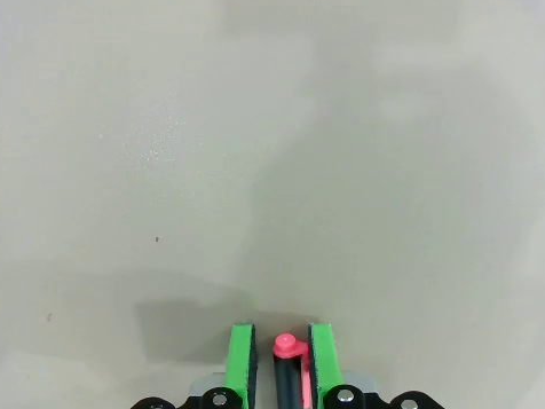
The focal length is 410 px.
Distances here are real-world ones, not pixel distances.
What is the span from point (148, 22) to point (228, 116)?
1.59 inches

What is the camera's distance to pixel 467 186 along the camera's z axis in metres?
0.144

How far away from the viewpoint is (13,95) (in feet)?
0.397

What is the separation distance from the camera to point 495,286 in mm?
159

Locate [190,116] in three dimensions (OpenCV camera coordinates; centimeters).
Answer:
(-2.6, -2.8, 12.9)

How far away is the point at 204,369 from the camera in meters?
0.160

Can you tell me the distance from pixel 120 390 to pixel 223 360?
0.164ft

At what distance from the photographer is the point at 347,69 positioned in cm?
12.9

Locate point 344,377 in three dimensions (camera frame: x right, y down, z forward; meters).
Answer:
(0.021, 0.051, 0.114)

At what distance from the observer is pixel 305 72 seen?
5.04 inches

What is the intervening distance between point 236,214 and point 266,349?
0.190ft

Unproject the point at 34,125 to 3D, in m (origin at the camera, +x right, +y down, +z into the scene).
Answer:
(-0.081, -0.028, 0.125)

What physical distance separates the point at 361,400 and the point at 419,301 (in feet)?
0.236

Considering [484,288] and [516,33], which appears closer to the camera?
[516,33]

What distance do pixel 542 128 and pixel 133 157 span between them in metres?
0.153

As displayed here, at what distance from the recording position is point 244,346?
0.126 metres

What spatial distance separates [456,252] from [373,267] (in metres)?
0.035

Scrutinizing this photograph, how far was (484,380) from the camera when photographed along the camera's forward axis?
0.176 meters

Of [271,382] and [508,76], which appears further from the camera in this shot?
[271,382]

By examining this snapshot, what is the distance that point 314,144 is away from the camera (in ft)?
0.444

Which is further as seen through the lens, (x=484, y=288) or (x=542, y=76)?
(x=484, y=288)
